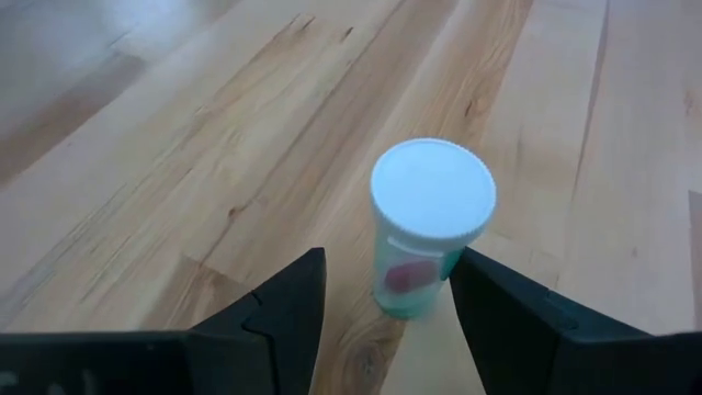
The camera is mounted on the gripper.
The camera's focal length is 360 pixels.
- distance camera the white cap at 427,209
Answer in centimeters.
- About 7.3 cm.
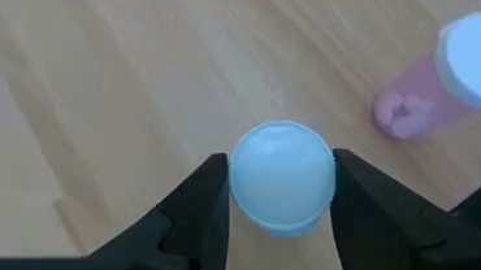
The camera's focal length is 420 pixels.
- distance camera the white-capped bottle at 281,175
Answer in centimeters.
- About 9.9 cm.
